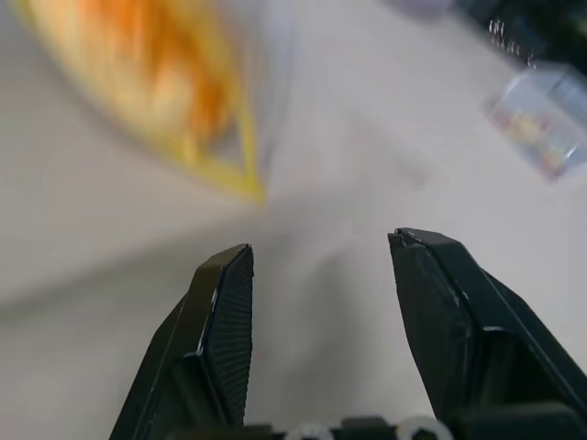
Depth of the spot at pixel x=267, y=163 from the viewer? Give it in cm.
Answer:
17.1 cm
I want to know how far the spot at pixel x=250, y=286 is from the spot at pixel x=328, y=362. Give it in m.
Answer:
0.039 m
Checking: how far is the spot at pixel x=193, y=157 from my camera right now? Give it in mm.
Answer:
155 mm
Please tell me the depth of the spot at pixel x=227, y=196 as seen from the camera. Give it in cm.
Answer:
15.1 cm
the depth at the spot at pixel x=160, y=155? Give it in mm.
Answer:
149 mm
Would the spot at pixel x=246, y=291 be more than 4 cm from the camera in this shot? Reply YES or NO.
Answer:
YES
